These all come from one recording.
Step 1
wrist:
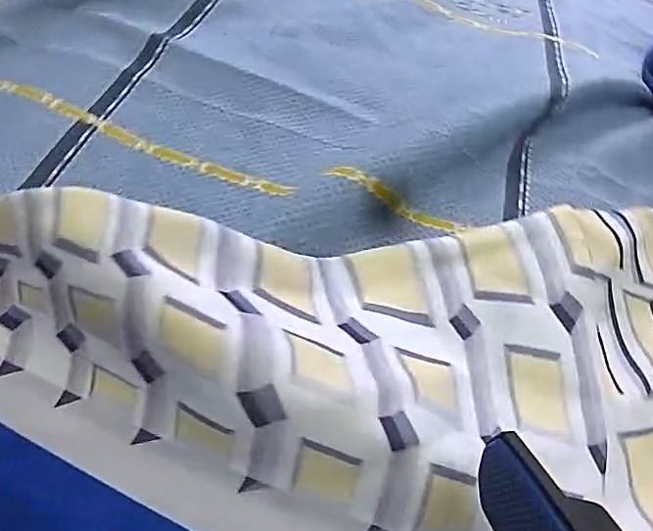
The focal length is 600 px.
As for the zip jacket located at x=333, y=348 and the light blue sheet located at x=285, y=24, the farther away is the light blue sheet.
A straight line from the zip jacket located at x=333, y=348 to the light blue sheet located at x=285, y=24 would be 7 inches long.
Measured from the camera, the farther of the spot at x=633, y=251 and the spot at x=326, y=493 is the spot at x=633, y=251.
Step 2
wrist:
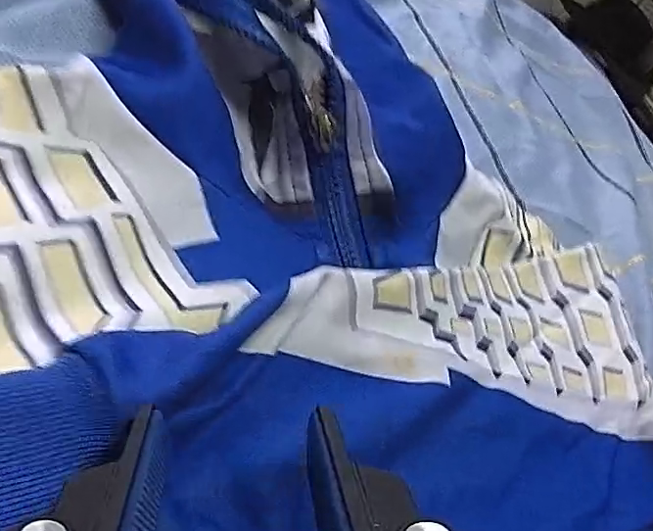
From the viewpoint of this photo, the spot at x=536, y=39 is 24 inches away.
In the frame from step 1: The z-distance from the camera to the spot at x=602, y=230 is 7 inches.
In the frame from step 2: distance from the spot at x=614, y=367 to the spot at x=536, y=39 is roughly 18 inches
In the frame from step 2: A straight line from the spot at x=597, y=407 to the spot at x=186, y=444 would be 8 inches long.
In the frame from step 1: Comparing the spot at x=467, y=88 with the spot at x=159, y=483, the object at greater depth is the spot at x=467, y=88.
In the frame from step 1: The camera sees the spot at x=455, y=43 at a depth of 10 inches.
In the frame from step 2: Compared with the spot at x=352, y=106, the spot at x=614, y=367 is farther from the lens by 2 inches.
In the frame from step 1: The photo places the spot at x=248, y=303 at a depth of 6 inches.
